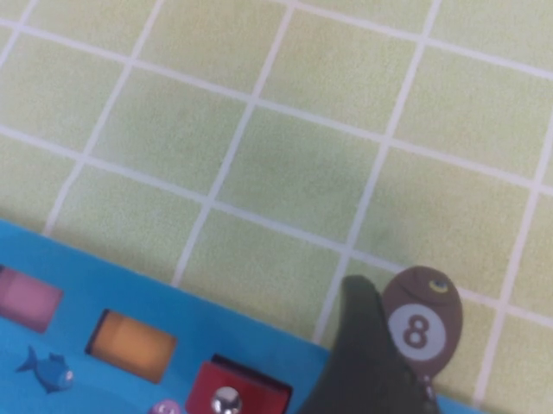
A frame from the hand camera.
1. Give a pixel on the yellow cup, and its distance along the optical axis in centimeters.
Yellow cup not visible
2. Give me the range from the camera to the surface at (24, 193). I need it in centimeters.
Approx. 19.0 centimeters
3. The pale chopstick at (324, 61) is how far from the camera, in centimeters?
Not in view
4. Is the board at (78, 285) or is the surface at (29, 90) the farther one from the camera?
The surface at (29, 90)
5. Quick one: depth of the surface at (516, 147), in centimeters?
Approx. 17.4 centimeters
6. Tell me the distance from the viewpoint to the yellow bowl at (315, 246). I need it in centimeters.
Not visible
